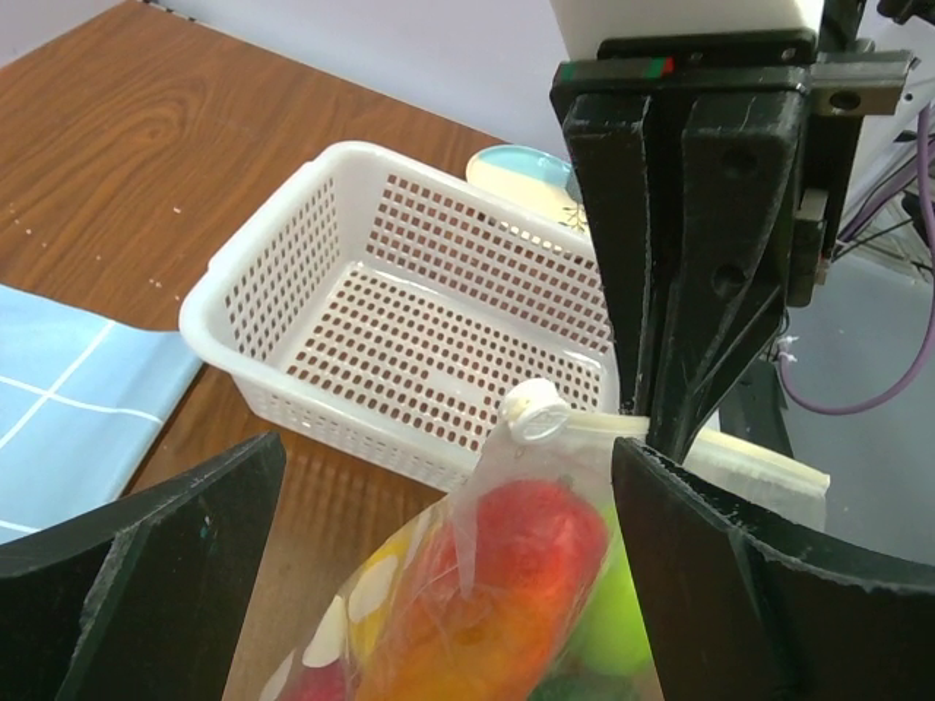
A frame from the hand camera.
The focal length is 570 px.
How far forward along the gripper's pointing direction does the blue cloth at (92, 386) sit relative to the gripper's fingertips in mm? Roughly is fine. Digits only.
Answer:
158
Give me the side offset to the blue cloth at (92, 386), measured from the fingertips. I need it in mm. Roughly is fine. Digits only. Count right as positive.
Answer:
-249
